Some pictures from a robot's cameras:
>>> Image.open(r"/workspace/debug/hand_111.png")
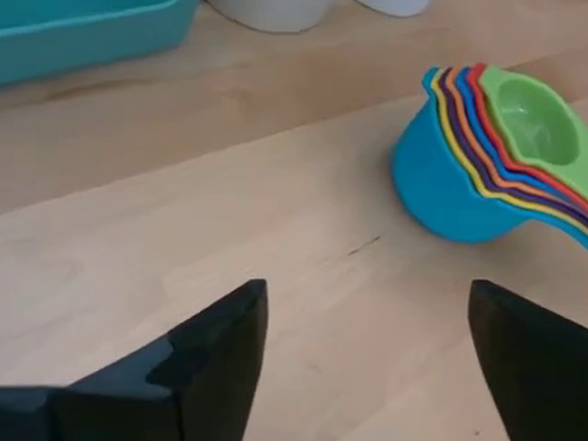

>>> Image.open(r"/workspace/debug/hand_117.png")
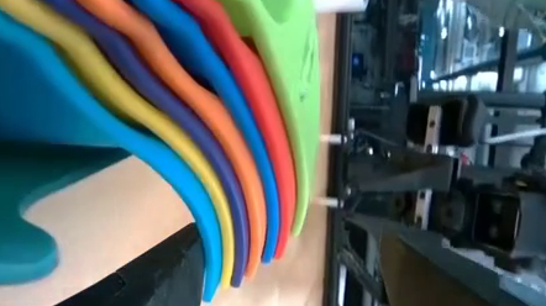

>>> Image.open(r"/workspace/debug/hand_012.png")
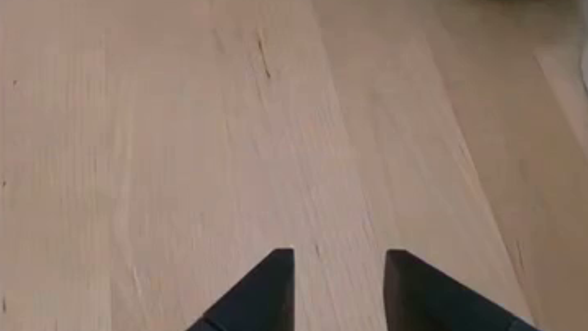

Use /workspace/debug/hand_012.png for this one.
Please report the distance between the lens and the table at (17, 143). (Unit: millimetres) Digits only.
204

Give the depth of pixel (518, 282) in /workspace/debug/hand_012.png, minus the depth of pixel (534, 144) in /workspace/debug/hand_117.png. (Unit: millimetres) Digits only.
-919

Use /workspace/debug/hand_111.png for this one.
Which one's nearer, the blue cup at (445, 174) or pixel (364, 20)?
blue cup at (445, 174)

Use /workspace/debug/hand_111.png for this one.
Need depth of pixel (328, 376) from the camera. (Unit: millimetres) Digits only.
189

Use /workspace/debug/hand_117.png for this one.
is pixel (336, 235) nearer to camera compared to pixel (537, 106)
yes

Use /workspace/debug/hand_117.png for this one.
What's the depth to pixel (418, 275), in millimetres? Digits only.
85

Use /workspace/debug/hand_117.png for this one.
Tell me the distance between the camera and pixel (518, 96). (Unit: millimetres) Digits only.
1039

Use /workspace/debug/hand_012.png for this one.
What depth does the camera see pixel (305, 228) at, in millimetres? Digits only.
194

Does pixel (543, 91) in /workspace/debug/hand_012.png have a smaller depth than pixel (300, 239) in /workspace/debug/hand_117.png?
yes

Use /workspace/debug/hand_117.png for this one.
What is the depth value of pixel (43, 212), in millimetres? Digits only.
118

